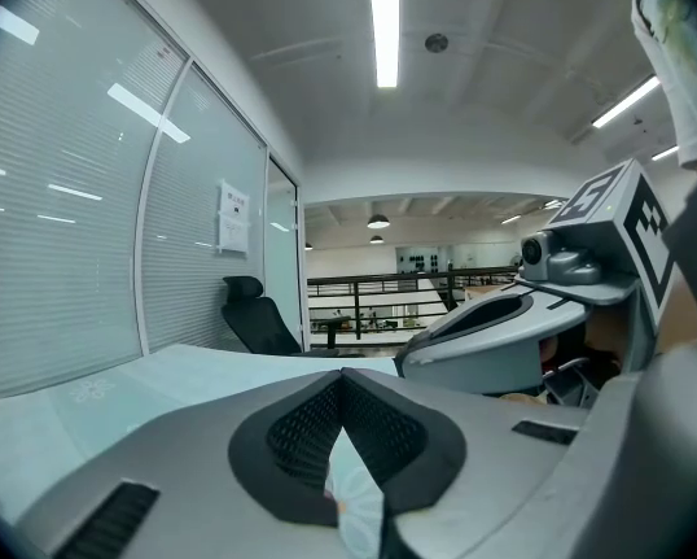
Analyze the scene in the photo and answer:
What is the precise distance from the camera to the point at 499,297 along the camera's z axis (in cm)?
11.8

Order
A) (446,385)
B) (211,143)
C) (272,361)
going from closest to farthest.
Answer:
(446,385), (272,361), (211,143)

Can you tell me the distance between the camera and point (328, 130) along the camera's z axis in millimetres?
2644

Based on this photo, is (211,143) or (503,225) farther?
(503,225)

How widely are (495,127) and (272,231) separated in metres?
3.861

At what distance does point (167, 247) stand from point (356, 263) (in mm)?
3705

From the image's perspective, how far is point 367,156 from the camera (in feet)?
8.504

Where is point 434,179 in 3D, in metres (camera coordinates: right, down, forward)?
(1.248, -1.425, 2.483)

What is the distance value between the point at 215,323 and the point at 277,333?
0.407 metres

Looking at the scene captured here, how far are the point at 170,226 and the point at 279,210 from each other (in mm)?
1443

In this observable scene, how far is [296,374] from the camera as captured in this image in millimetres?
561

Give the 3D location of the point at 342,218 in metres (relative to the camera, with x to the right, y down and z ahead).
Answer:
(-0.130, -1.382, 4.288)

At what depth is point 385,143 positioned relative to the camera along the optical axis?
2549 millimetres

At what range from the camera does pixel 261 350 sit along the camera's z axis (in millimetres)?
1020

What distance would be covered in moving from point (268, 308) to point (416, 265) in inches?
138.33

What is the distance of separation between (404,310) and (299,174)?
2.841 m

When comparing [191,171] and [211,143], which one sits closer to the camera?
[191,171]

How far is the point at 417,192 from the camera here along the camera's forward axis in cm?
253.1

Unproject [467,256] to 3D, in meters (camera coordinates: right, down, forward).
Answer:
(2.723, -0.514, 4.082)

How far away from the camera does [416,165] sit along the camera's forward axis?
2.509 metres

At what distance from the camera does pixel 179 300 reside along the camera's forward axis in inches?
31.36

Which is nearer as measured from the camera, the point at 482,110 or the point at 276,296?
the point at 276,296

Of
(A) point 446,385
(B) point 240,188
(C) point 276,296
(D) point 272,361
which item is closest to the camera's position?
(A) point 446,385
